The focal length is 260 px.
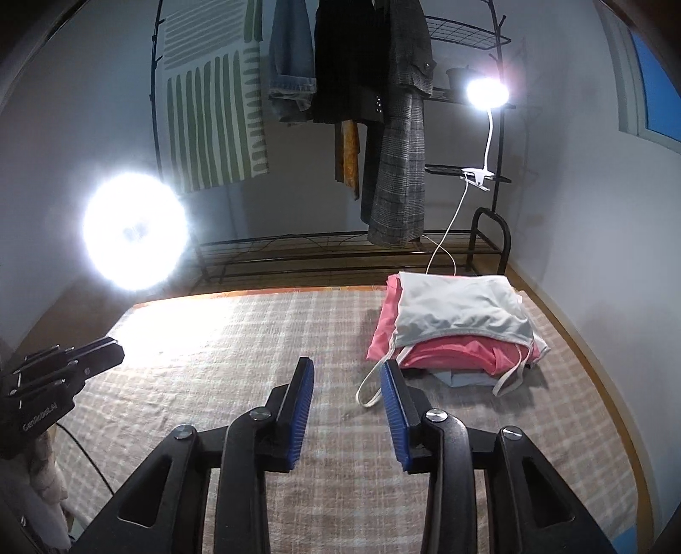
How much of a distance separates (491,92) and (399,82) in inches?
10.84

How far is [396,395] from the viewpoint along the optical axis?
9.3cm

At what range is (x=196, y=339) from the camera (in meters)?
0.497

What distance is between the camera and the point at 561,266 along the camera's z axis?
93.9 cm

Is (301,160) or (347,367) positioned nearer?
(347,367)

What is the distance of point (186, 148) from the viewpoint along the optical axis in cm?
78.5

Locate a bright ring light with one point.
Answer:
[133, 230]

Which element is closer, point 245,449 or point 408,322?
point 245,449

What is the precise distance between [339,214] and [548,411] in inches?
57.82

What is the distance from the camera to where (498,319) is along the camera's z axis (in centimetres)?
38.5

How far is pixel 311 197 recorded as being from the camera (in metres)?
1.488

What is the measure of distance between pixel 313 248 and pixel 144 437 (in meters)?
1.021

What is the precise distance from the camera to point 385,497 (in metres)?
0.243

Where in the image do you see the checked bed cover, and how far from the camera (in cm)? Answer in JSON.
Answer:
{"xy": [256, 341], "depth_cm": 48.5}

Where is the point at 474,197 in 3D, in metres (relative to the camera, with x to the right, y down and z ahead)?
(0.848, -0.629, 1.459)

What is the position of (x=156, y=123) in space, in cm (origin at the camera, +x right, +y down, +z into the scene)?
(-81.0, -74.4, 72.6)

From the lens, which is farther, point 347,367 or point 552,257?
point 552,257

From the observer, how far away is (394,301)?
17.34 inches

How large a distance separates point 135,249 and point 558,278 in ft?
5.520

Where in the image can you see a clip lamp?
(487, 90)
